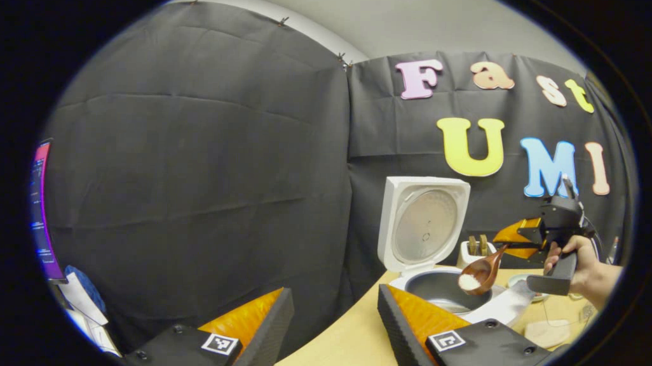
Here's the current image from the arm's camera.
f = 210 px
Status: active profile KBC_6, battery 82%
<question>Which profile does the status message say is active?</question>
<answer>KBC_6</answer>
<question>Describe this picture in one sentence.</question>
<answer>A fisheye view shows a person's hand working an orange and black gripper with a brown scoop over an open white cooker on a table, in front of black cloth with colourful letters on it.</answer>
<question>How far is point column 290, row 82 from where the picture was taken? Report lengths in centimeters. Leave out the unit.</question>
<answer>90.7</answer>
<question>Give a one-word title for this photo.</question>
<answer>Scooping</answer>
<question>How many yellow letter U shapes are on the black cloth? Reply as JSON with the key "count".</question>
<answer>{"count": 1}</answer>
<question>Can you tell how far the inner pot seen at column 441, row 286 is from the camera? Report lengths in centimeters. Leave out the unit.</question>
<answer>41.3</answer>
